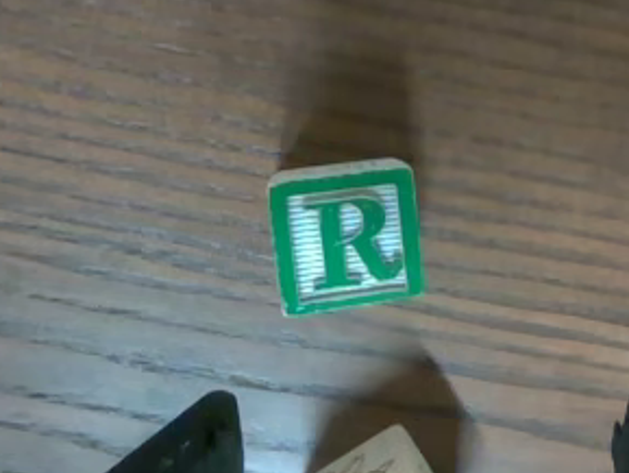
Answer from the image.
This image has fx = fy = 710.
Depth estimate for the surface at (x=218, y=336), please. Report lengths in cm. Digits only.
18.1
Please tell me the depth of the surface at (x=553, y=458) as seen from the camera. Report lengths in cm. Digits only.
18.7
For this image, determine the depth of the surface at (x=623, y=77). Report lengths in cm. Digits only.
17.0
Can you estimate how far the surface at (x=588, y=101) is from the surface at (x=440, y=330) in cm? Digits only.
7.0
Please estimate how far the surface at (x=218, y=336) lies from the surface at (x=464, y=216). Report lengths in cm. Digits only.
6.7
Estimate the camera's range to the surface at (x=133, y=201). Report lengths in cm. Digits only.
17.5
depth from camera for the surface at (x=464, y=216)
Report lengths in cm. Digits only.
17.6
